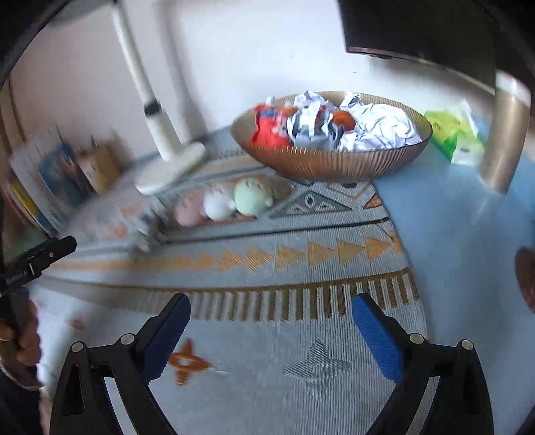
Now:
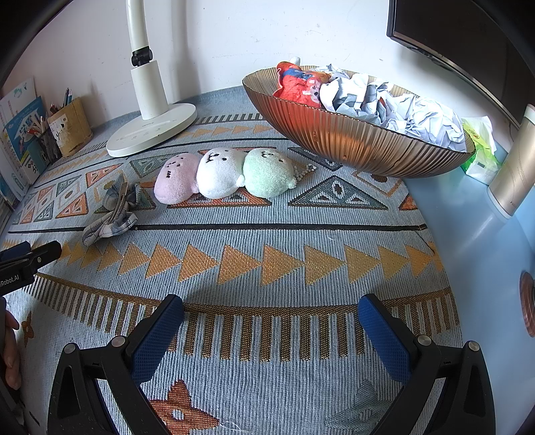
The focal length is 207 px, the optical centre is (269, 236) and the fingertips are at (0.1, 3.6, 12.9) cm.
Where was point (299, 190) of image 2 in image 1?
[279, 206]
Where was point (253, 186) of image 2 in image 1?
[242, 208]
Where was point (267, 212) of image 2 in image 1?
[253, 225]
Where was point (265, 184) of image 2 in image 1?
[250, 206]
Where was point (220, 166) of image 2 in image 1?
[218, 196]
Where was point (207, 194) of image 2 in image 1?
[212, 216]
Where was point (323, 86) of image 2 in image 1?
[288, 120]
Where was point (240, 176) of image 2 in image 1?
[232, 202]
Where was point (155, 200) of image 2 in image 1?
[177, 224]
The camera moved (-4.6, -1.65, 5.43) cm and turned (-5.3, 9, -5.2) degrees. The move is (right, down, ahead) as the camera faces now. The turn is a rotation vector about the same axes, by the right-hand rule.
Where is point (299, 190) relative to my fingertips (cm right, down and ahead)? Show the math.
Same point in image 1: (279, 206)
Lens distortion: small
Without the rotation = (279, 206) rotated by (5.3, -9, 5.2) degrees = (250, 186)
Parallax in x = 250 - 299 = -49 px
Pixels from centre = 250 - 269 = -19 px
Depth = (focal length * move right - pixels from centre * move ahead) / parallax = (207 * (-4.6) - (-19) * 5.43) / (-49) = (-952.2 - (-103.17)) / (-49) = -849.03 / (-49) = 17.3 cm
Right of the camera = (x - centre x) * depth / focal length = (299 - 269) * 17.3 / 207 = 2.5 cm
Down from the camera = (y - centre y) * depth / focal length = (190 - 236) * 17.3 / 207 = -3.8 cm
Offset = (right, down, depth) - fingertips = (2.5, -3.8, 17.3) - (0.1, 3.6, 12.9) = (2.4, -7.4, 4.4) cm
Between the fingers? no
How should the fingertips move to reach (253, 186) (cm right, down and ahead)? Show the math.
Same point in image 1: (242, 208)
Lens distortion: small
Without the rotation = (242, 208) rotated by (5.3, -9, 5.2) degrees = (211, 183)
Parallax in x = 211 - 253 = -42 px
Pixels from centre = 211 - 269 = -58 px
Depth = (focal length * move right - pixels from centre * move ahead) / parallax = (207 * (-4.6) - (-58) * 5.43) / (-42) = (-952.2 - (-314.94)) / (-42) = -637.26 / (-42) = 15.2 cm
Right of the camera = (x - centre x) * depth / focal length = (253 - 269) * 15.2 / 207 = -1.2 cm
Down from the camera = (y - centre y) * depth / focal length = (186 - 236) * 15.2 / 207 = -3.7 cm
Offset = (right, down, depth) - fingertips = (-1.2, -3.7, 15.2) - (0.1, 3.6, 12.9) = (-1.3, -7.3, 2.3) cm
Between the fingers? no
